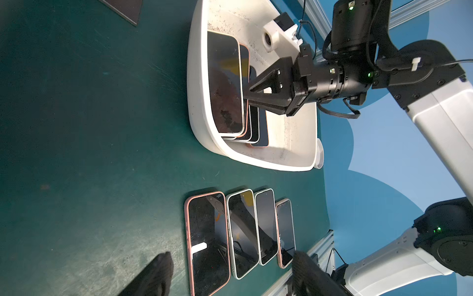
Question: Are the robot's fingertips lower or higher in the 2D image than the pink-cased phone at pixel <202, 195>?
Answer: In the 2D image, the robot's fingertips appear lower than the pink-cased phone at pixel <202, 195>.

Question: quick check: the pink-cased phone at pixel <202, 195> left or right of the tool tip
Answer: For the pink-cased phone at pixel <202, 195>, it's left.

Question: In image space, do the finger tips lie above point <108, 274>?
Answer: Yes.

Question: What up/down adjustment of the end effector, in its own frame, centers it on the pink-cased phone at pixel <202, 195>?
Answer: The gripper should go 0.074 metres down.

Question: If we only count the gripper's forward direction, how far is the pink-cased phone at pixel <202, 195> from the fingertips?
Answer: 0.144 metres along the approach axis.

